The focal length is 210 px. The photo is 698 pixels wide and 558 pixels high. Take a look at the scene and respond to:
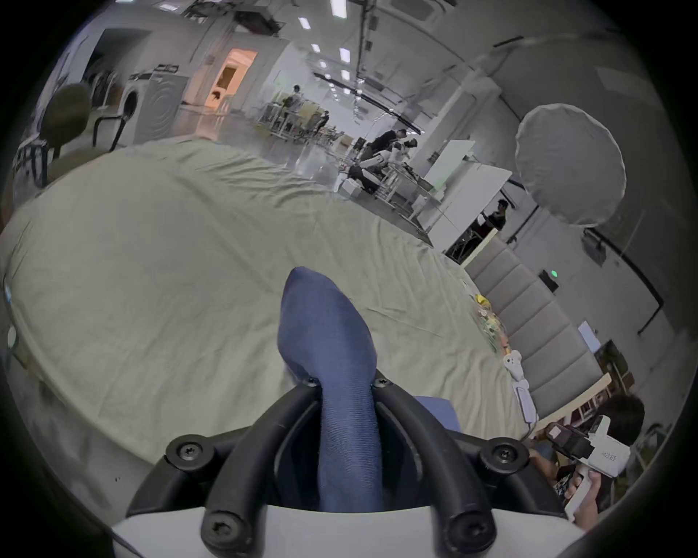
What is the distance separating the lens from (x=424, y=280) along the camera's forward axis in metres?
0.749

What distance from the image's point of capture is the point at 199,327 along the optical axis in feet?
0.802

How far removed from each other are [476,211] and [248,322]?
326.2 centimetres

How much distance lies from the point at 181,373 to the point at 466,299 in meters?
0.991

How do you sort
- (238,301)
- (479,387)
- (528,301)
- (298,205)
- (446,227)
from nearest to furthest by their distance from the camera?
(238,301) < (479,387) < (298,205) < (528,301) < (446,227)

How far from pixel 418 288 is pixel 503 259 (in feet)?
2.800

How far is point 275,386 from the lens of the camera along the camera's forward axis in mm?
246

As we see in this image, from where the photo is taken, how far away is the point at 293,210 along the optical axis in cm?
65.8

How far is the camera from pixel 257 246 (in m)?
0.435

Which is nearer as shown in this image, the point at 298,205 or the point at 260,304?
the point at 260,304

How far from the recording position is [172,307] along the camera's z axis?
23.7 cm

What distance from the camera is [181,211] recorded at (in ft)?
1.257

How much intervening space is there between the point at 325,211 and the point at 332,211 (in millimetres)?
50

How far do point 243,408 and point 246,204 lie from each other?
0.545 m

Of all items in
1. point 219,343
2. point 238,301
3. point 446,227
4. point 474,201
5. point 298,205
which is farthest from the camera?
point 446,227

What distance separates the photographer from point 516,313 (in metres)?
0.883

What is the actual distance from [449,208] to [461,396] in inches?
148.92

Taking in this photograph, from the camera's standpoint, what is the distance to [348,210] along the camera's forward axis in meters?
0.921

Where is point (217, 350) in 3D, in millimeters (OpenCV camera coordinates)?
(-182, 97, 238)

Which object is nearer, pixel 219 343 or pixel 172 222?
pixel 219 343

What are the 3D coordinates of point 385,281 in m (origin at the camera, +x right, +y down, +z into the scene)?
(0.105, 0.005, 0.595)

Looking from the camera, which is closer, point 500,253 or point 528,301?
point 528,301

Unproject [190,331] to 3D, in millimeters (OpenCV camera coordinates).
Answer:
(-226, 74, 232)
